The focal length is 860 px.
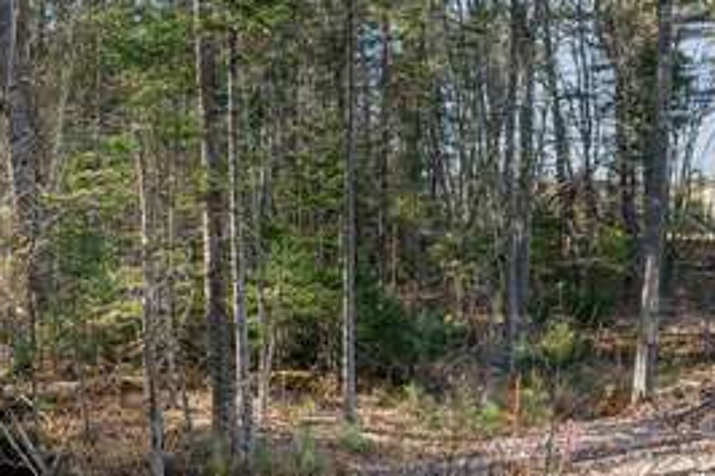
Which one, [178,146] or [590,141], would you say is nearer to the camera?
[178,146]

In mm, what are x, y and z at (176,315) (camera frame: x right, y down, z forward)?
(-2287, 981, 10528)

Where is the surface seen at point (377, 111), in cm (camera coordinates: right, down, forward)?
(39, -293, 2034)

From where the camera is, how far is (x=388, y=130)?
1677 centimetres

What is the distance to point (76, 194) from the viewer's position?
822cm

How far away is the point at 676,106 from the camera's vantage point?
23.0 meters

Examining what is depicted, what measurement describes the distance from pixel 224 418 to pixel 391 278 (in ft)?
28.8

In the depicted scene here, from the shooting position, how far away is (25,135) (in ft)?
35.0

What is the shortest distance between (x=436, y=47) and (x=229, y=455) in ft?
42.8

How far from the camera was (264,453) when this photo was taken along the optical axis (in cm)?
859

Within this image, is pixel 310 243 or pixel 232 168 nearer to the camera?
pixel 232 168

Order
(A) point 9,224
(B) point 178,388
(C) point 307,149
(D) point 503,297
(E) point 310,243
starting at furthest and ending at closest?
(D) point 503,297
(C) point 307,149
(E) point 310,243
(B) point 178,388
(A) point 9,224

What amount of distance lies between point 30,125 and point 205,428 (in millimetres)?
5199

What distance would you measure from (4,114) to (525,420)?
785cm

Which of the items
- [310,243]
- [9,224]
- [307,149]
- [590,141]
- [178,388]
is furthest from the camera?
[590,141]

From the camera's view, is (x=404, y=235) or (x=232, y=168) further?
(x=404, y=235)

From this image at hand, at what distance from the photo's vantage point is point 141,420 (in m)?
10.4

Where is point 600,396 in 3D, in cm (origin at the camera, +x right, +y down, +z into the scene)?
(328, 220, 1250)

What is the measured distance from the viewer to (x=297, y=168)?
43.6 feet

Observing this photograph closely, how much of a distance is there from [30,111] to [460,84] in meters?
9.80

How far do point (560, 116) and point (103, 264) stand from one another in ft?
44.7

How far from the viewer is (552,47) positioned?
1955cm

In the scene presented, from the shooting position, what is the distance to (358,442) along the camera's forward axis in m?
9.52
